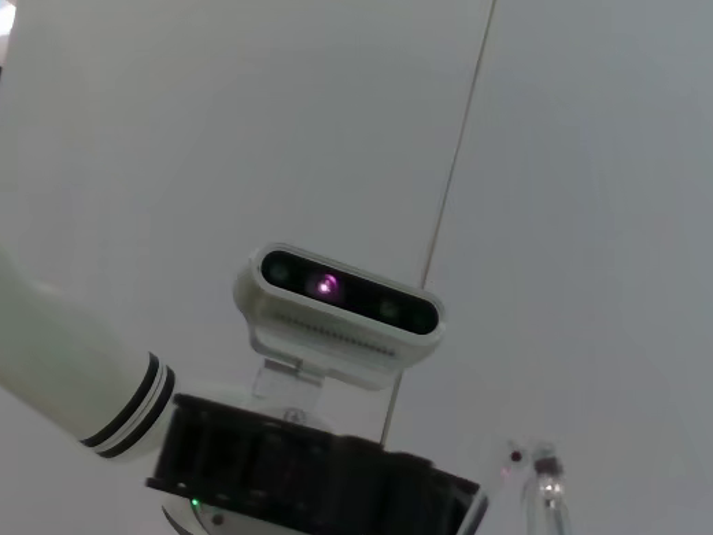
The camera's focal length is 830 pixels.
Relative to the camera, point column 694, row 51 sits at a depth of 734 mm.
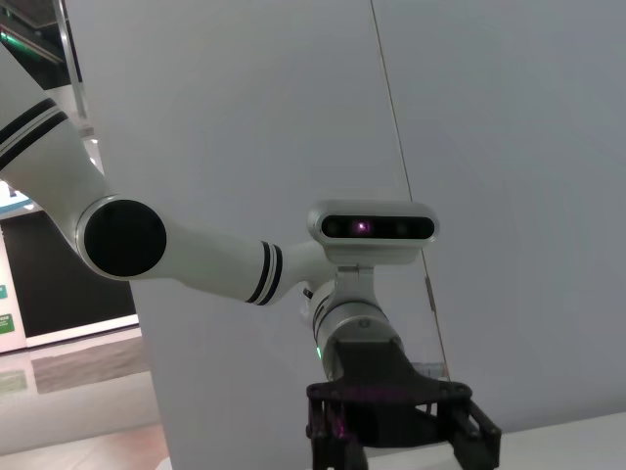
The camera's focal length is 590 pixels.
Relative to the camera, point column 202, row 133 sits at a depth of 785 mm.
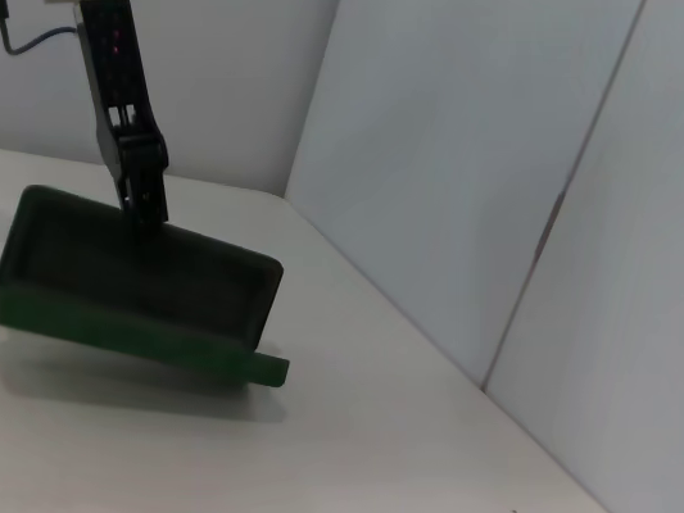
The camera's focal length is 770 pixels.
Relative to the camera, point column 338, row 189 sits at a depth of 792 mm.
